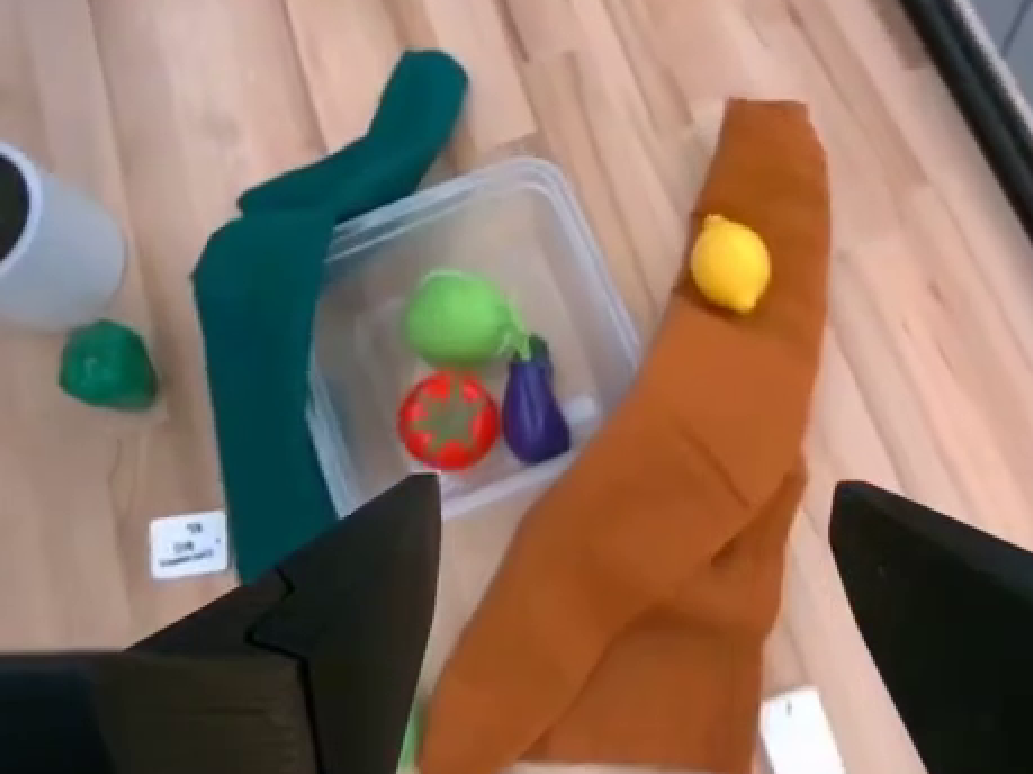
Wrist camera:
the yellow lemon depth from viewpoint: 0.41 metres.
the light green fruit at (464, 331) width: 0.06 metres.
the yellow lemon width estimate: 0.05 metres.
